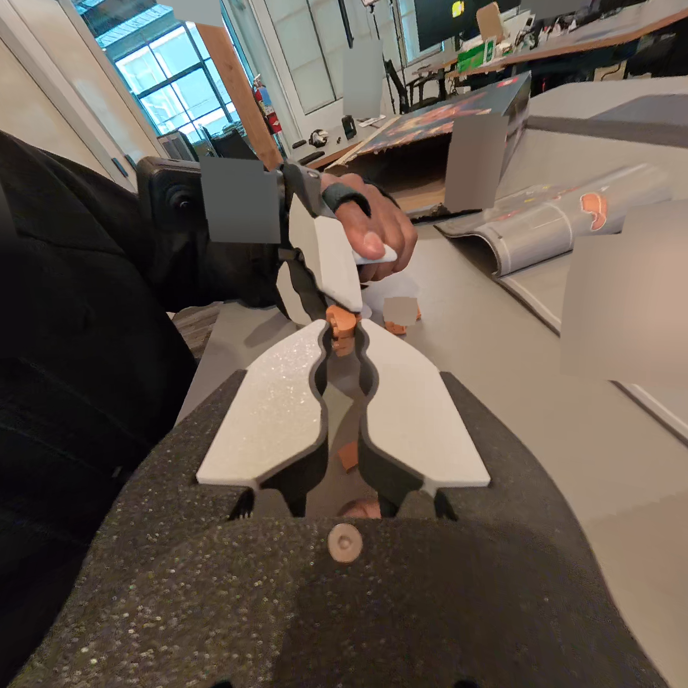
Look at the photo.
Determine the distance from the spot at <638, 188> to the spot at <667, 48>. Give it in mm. The distance is about 2641 millimetres.
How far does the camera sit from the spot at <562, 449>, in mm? 148 millimetres or so.
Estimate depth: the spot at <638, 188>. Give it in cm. Estimated at 21.8 centimetres.
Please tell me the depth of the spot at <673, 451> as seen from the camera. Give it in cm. Around 13.2 centimetres.
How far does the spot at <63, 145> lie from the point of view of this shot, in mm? It's roughly 2270 millimetres from the lens.
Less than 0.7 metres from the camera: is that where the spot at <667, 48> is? no
